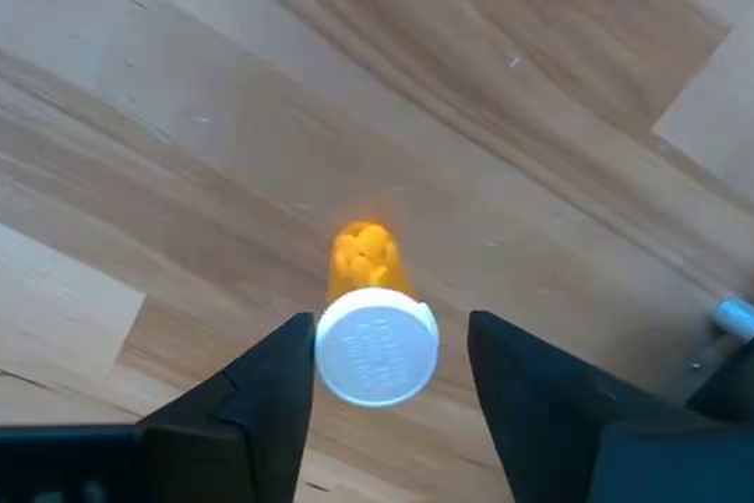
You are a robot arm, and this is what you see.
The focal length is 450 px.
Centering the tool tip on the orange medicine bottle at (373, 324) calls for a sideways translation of 0.007 metres to the left.
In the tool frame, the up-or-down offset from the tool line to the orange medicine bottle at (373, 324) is 0.008 metres up.
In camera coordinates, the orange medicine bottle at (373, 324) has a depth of 0.095 metres.
